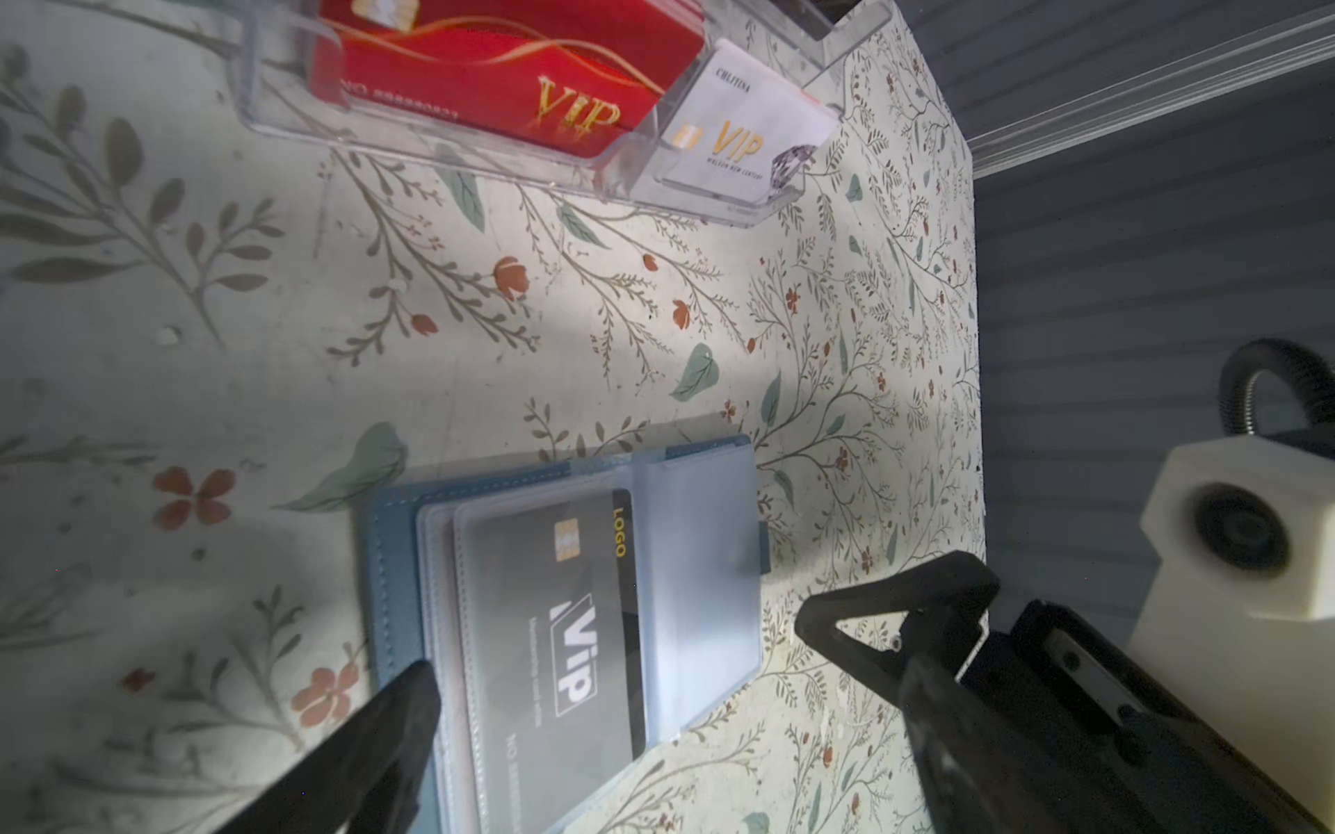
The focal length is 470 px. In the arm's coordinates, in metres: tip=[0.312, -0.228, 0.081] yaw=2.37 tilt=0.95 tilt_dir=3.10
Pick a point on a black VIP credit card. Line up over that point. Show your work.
Black VIP credit card: at (549, 612)
Going straight down, the gripper lands at: (525, 629)
Error right in the picture ≈ 0.008 m
Error up in the picture ≈ 0.002 m
Picture right, in the arm's axes = (cos(yaw), sin(yaw)) = (cos(2.37), sin(2.37)) = (-0.717, 0.697)
Picture up, in the arm's axes = (-sin(yaw), cos(yaw)) = (-0.697, -0.717)
Move = error right × picture right + error up × picture up = 0.008 × (-0.717, 0.697) + 0.002 × (-0.697, -0.717) = (-0.007, 0.004) m
Target = tip + move = (0.312, -0.228) + (-0.007, 0.004) = (0.305, -0.224) m
Distance to move = √((-0.007)² + 0.004²) = 0.008 m
Lined up to begin with (within 0.02 m)? 0.008 < 0.02, so yes
